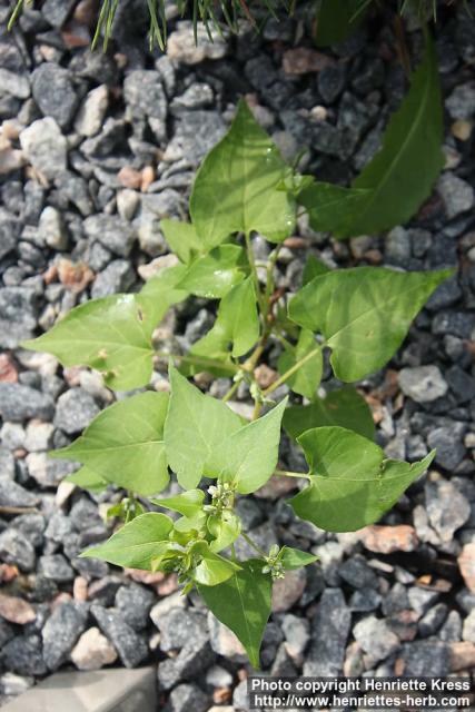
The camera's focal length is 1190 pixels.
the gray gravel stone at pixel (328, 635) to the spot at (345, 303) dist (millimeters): 108
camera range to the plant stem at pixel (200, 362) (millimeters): 355
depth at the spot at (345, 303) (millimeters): 336
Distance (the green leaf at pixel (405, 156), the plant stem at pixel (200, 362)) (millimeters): 96
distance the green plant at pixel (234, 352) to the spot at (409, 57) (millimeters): 127
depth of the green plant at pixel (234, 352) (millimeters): 343
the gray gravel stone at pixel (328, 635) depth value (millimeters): 372
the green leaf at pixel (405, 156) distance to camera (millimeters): 382
